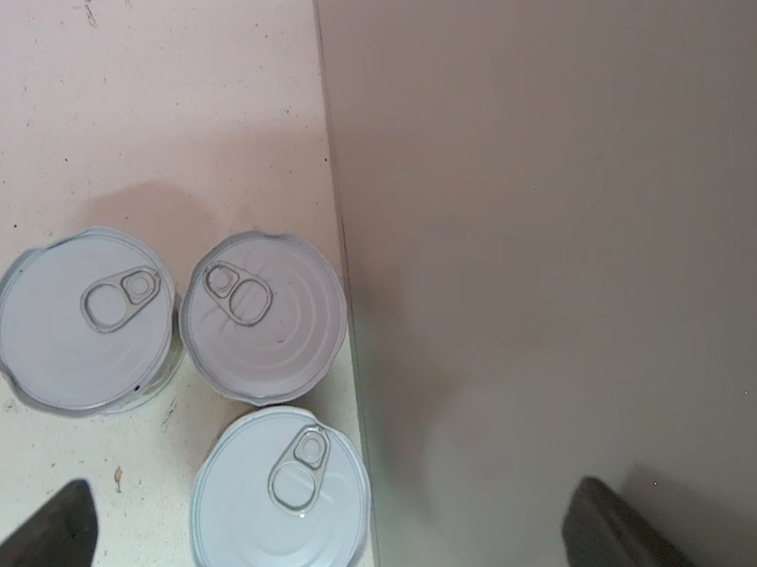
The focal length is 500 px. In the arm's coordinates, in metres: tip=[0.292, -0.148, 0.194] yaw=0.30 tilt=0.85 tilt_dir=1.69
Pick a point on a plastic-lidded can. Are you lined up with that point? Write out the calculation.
Plastic-lidded can: pixel (280, 507)
Where the gripper would land if lowered vertically: (260, 471)
Gap right in the image: about 0.009 m
Gap up in the image: about -0.012 m
Image right, in the arm's axes = (cos(yaw), sin(yaw)) = (cos(0.30), sin(0.30)) = (0.955, 0.296)
Image up, in the arm's axes = (-sin(yaw), cos(yaw)) = (-0.296, 0.955)
Move = gap right * image right + gap up * image up = 0.009 * (0.955, 0.296) + (-0.012) * (-0.296, 0.955) = (0.012, -0.009) m
Target = tip + move = (0.292, -0.148) + (0.012, -0.009) = (0.304, -0.157) m
Length of the move = sqrt(0.012^2 + (-0.009)^2) = 0.015 m
Lined up (within 0.02 m)? 0.015 < 0.02, so yes
